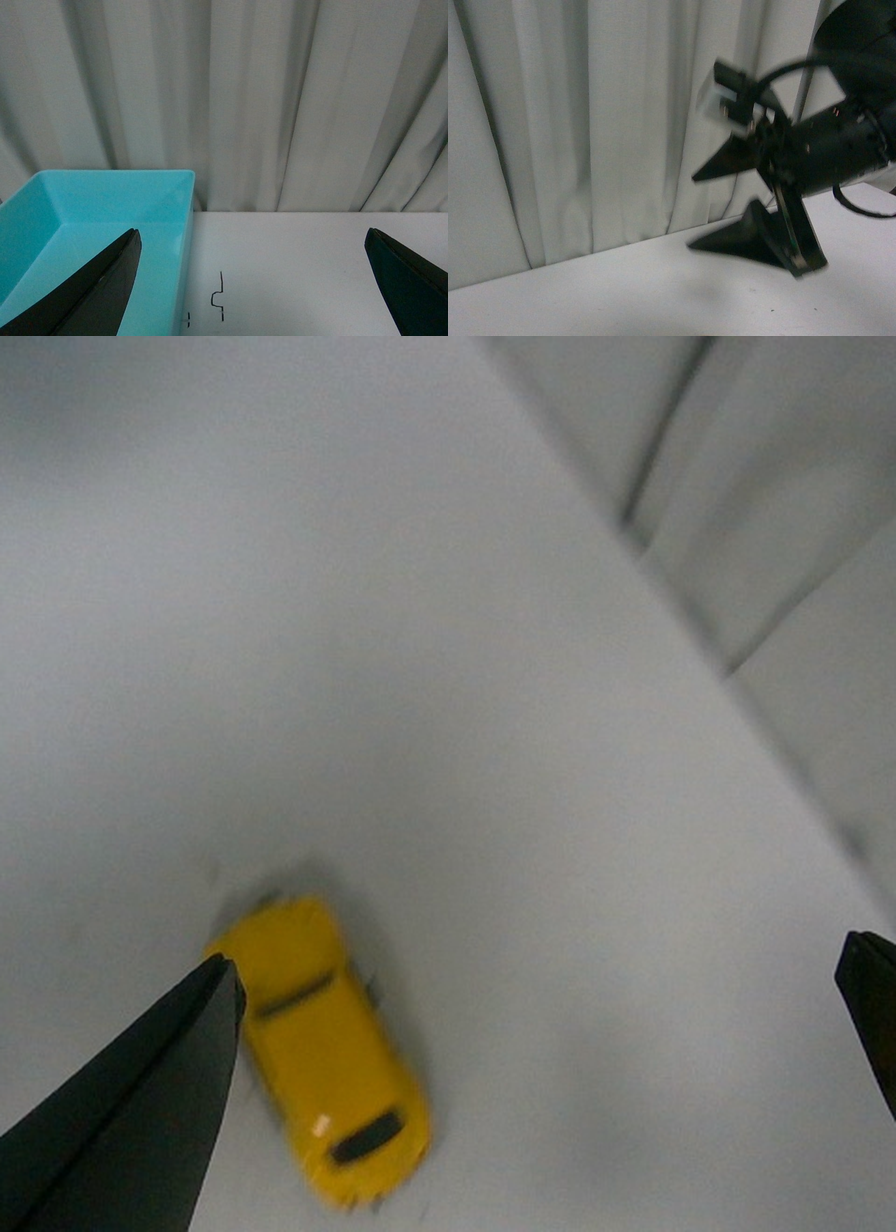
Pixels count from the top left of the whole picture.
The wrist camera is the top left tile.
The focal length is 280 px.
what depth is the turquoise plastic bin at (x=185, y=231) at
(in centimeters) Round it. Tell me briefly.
Approximately 34 cm.
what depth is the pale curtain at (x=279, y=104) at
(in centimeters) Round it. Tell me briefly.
Approximately 38 cm.
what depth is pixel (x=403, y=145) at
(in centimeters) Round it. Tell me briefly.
Approximately 42 cm.
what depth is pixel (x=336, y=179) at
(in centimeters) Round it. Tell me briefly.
Approximately 46 cm.
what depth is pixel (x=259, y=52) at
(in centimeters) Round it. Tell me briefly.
Approximately 34 cm.
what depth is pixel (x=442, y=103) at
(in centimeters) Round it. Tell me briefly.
Approximately 38 cm.
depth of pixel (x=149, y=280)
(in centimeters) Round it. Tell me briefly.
38 cm from the camera.
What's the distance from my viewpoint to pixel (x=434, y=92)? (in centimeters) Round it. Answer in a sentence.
I'd estimate 38 cm.
